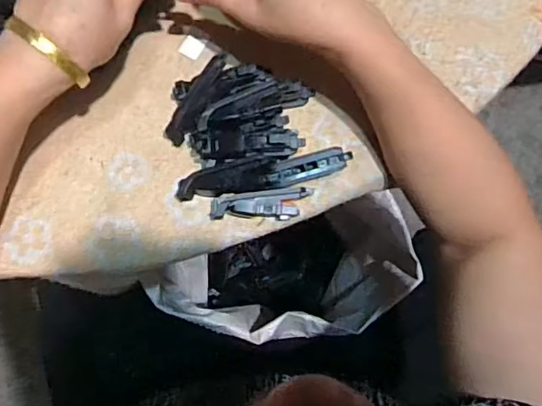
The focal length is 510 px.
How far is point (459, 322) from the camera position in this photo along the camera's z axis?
382 mm

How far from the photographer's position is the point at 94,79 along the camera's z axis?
15.38 inches

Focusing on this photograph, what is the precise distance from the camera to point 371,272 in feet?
2.403

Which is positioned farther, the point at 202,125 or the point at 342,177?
the point at 342,177

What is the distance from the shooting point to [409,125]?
0.356m

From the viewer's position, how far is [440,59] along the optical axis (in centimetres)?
41.7

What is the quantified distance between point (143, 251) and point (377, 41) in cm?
22.4

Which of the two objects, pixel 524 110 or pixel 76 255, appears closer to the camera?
pixel 76 255

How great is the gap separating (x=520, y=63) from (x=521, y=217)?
5.40 inches

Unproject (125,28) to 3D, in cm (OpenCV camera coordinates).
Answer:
(-9.0, -10.8, 31.3)

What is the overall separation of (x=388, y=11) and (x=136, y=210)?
0.260m

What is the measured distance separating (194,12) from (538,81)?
3.662 ft

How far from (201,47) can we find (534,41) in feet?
0.909

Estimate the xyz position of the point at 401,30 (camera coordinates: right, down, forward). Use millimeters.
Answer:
(107, -141, 417)

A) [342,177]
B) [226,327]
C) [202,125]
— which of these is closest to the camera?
[202,125]

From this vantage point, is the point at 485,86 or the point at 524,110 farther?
the point at 524,110

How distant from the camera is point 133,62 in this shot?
39.5 centimetres

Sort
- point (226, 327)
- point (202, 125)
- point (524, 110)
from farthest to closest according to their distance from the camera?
point (524, 110), point (226, 327), point (202, 125)

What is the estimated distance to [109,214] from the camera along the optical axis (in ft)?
1.241

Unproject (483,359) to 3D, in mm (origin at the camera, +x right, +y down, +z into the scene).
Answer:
(152, 112, 364)

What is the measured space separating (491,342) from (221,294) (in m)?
0.580

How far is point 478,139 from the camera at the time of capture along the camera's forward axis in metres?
0.370

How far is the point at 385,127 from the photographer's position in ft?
1.196
